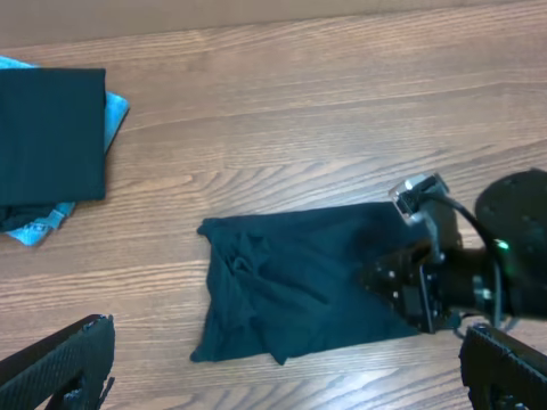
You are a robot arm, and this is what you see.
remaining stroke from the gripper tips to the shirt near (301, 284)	313 millimetres.
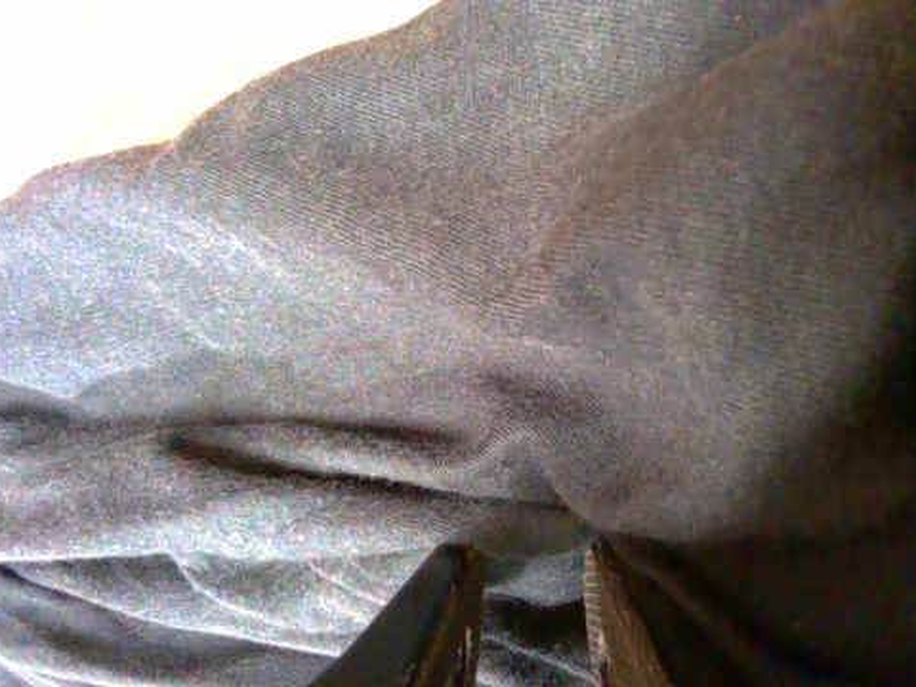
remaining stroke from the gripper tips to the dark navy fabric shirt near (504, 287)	7 millimetres.
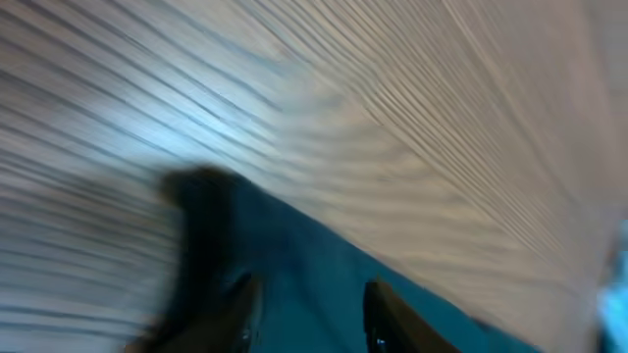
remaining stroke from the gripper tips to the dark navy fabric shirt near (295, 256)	57 millimetres.
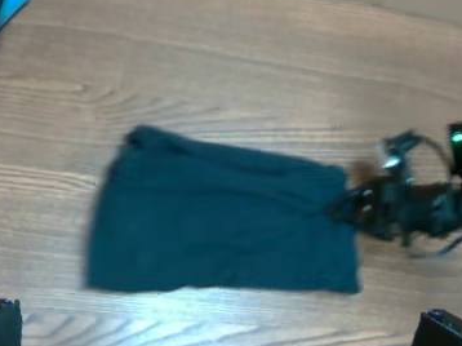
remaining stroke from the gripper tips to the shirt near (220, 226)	362 millimetres.
